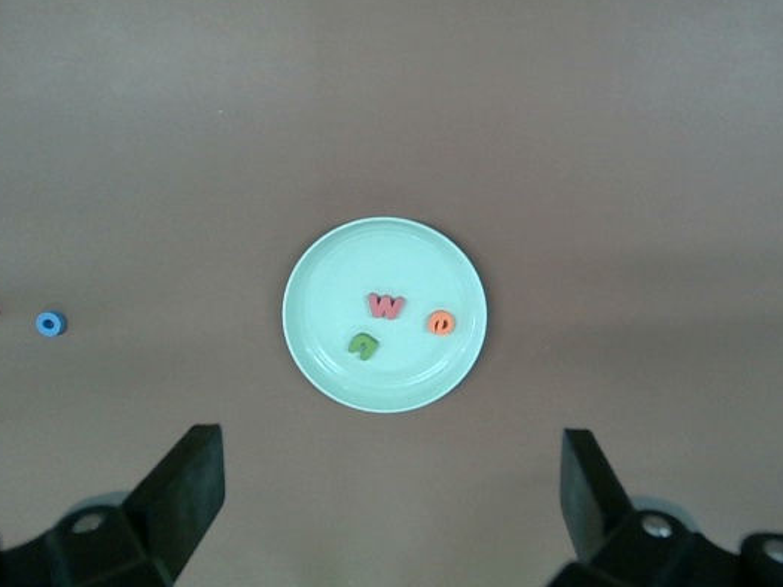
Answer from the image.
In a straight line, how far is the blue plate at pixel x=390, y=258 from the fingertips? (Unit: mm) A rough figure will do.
408 mm
